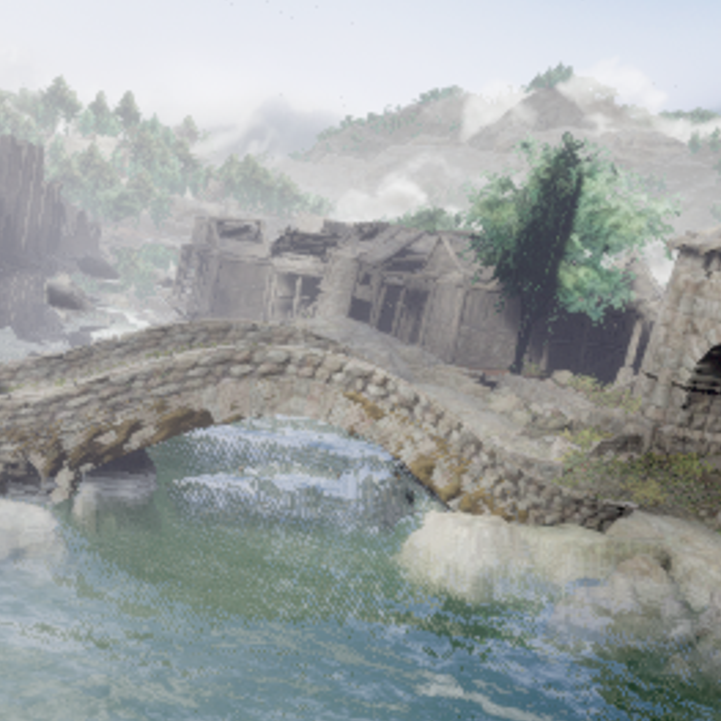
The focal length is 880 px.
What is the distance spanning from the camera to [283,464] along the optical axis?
28855 mm

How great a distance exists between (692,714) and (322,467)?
15.6 m

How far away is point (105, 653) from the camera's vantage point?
1463cm

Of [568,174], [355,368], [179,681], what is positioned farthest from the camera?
[568,174]

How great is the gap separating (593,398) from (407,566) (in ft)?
72.7

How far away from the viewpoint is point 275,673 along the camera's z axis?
15600 mm

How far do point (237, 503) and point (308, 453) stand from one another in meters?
7.53

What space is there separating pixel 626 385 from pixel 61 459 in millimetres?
32951

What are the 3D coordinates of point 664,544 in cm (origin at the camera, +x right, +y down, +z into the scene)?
(775, 477, 2299)

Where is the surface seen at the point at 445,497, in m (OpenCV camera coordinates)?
(2.11, 3.55, 22.60)

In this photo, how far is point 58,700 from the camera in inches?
516

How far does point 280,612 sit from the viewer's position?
17977mm

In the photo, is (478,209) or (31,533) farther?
(478,209)

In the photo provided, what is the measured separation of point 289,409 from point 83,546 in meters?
5.73

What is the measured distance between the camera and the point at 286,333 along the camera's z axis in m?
24.2

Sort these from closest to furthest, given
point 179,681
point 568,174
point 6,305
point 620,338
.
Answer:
point 179,681
point 568,174
point 620,338
point 6,305

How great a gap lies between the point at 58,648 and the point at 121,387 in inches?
253

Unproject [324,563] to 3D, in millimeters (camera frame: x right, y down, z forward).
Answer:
(-919, 4914, 21015)

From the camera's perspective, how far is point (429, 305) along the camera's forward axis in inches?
2310

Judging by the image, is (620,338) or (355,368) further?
(620,338)

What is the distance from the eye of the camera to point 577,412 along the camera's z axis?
36.4 metres

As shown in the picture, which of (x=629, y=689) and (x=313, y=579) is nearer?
(x=629, y=689)

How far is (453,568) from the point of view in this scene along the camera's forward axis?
2096cm
